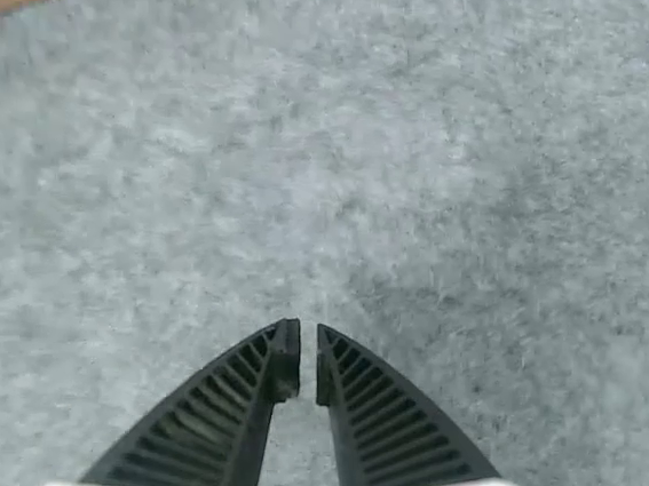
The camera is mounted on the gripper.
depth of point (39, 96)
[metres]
0.226
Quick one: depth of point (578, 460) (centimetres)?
16.9
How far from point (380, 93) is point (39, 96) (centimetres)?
14.6
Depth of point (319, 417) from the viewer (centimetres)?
17.6
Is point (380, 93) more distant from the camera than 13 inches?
No.
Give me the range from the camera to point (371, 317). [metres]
0.188
